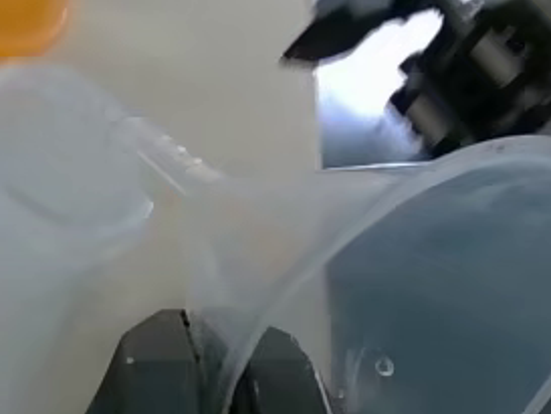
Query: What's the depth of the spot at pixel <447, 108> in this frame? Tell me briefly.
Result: About 33.0 centimetres from the camera.
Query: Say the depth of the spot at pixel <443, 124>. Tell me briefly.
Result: 33.3 centimetres or so.
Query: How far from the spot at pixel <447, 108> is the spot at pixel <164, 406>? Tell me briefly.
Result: Around 27.9 centimetres, point to point.
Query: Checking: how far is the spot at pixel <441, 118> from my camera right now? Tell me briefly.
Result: Roughly 33.2 centimetres from the viewpoint.
